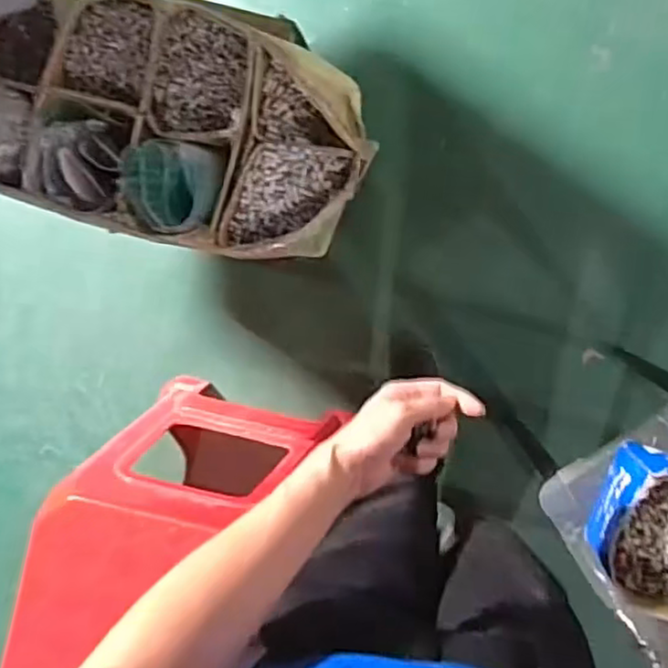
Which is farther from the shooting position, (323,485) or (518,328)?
(518,328)

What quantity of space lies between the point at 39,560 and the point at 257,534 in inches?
20.70

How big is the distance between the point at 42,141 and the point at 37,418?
0.71 meters

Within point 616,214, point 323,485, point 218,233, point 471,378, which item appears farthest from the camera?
point 471,378

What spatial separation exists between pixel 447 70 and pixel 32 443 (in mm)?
1063

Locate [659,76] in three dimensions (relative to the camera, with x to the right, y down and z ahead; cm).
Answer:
(60.1, -47.5, 111.6)

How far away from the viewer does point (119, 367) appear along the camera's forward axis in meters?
1.33

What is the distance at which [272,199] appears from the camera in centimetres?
84.2

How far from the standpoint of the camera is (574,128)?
1167mm

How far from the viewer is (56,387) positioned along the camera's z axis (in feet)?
4.47

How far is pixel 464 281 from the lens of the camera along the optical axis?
1.26 meters

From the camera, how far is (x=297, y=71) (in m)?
0.81

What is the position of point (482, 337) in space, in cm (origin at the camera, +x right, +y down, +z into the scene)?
(29.1, 0.1, 126.5)

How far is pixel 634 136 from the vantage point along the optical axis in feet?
3.80

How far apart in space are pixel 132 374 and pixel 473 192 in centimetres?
72.8

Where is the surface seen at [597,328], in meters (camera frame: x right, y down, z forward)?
(0.494, -0.014, 1.201)

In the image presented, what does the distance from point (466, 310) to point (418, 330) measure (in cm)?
9.9

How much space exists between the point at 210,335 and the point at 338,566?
0.75 m

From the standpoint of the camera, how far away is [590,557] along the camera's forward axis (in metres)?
0.81

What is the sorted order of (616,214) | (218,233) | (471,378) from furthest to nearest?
(471,378), (616,214), (218,233)

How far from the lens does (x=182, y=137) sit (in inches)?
32.14

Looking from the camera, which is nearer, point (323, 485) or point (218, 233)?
point (323, 485)

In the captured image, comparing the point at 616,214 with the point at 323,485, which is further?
the point at 616,214
